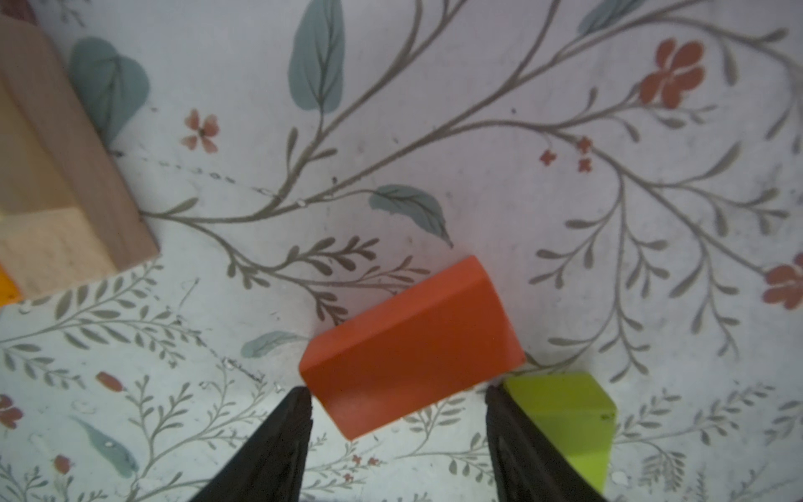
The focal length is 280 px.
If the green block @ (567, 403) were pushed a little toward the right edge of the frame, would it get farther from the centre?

yes

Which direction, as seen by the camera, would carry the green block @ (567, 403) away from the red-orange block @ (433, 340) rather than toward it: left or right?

right

